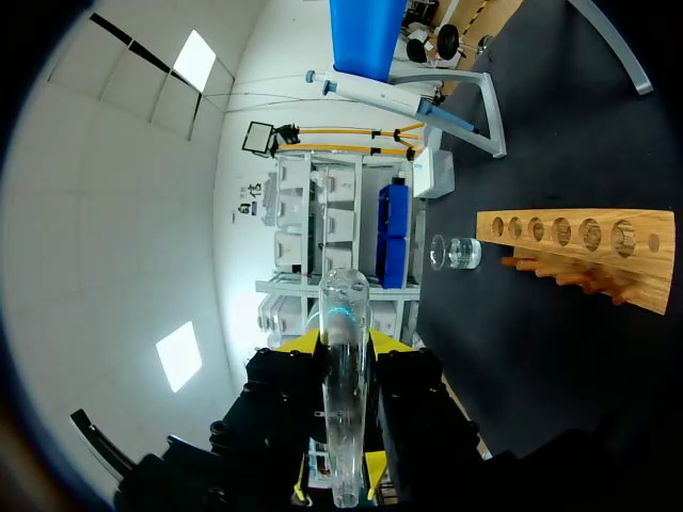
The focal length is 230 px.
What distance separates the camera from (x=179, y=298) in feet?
5.844

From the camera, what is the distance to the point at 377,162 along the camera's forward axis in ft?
7.028

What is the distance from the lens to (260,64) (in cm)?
212.5

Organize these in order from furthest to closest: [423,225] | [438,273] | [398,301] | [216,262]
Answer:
[216,262]
[423,225]
[398,301]
[438,273]

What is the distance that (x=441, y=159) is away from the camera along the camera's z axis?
0.461 metres

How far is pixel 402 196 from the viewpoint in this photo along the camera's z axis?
66.91 inches

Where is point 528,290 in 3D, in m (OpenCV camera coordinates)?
(0.244, 0.056, 0.223)

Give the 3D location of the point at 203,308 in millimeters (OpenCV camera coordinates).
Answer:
(-1664, 701, 2182)

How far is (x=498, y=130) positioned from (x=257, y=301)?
267.6cm

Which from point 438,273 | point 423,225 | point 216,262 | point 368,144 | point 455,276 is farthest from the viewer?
point 216,262

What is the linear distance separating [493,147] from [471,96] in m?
0.174

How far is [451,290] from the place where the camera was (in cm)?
47.3

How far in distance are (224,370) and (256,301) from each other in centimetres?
127.8

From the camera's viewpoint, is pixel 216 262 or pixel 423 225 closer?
pixel 423 225

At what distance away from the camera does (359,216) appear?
5.781ft

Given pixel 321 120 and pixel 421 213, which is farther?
pixel 321 120

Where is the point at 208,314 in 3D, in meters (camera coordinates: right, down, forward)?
(-1.663, 0.792, 2.284)

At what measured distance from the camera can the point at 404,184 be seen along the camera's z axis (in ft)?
5.873

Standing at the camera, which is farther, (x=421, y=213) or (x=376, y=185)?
(x=376, y=185)

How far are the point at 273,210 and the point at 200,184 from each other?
3.035 feet

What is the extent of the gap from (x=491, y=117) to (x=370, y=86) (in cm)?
21.8

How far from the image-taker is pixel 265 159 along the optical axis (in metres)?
2.274

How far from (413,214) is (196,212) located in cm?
228.1
